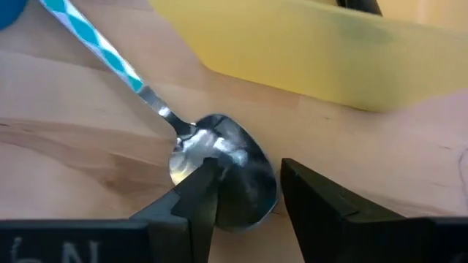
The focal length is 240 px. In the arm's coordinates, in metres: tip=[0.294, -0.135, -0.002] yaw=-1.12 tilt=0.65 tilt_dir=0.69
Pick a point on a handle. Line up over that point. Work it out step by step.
Handle: pixel (114, 58)
Going straight down, the gripper lands at: (255, 169)
Error right in the picture ≈ -0.082 m
Error up in the picture ≈ 0.066 m
Picture right, in the arm's axes = (cos(yaw), sin(yaw)) = (cos(-1.12), sin(-1.12)) = (0.436, -0.900)
Picture up, in the arm's axes = (-sin(yaw), cos(yaw)) = (0.900, 0.436)
Move = error right × picture right + error up × picture up = -0.082 × (0.436, -0.900) + 0.066 × (0.900, 0.436) = (0.024, 0.103) m
Target = tip + move = (0.294, -0.135) + (0.024, 0.103) = (0.318, -0.032) m
Distance to move = √(0.024² + 0.103²) = 0.106 m
Lined up before the move (within 0.02 m)? 0.106 ≥ 0.02, so no
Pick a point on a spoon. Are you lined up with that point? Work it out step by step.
Spoon: pixel (215, 138)
Going straight down, the gripper lands at: (255, 169)
Error right in the picture ≈ -0.017 m
Error up in the picture ≈ 0.013 m
Picture right, in the arm's axes = (cos(yaw), sin(yaw)) = (cos(-1.12), sin(-1.12)) = (0.436, -0.900)
Picture up, in the arm's axes = (-sin(yaw), cos(yaw)) = (0.900, 0.436)
Move = error right × picture right + error up × picture up = -0.017 × (0.436, -0.900) + 0.013 × (0.900, 0.436) = (0.004, 0.021) m
Target = tip + move = (0.294, -0.135) + (0.004, 0.021) = (0.298, -0.114) m
Distance to move = √(0.004² + 0.021²) = 0.021 m
Lined up (within 0.02 m)? 0.021 ≥ 0.02, so no
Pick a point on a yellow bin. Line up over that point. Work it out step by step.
Yellow bin: pixel (369, 62)
Going straight down, the gripper lands at: (255, 169)
Error right in the picture ≈ 0.042 m
Error up in the picture ≈ 0.032 m
Picture right, in the arm's axes = (cos(yaw), sin(yaw)) = (cos(-1.12), sin(-1.12)) = (0.436, -0.900)
Picture up, in the arm's axes = (-sin(yaw), cos(yaw)) = (0.900, 0.436)
Move = error right × picture right + error up × picture up = 0.042 × (0.436, -0.900) + 0.032 × (0.900, 0.436) = (0.047, -0.024) m
Target = tip + move = (0.294, -0.135) + (0.047, -0.024) = (0.341, -0.159) m
Distance to move = √(0.047² + (-0.024)²) = 0.053 m
Lined up before the move (within 0.02 m)? 0.053 ≥ 0.02, so no
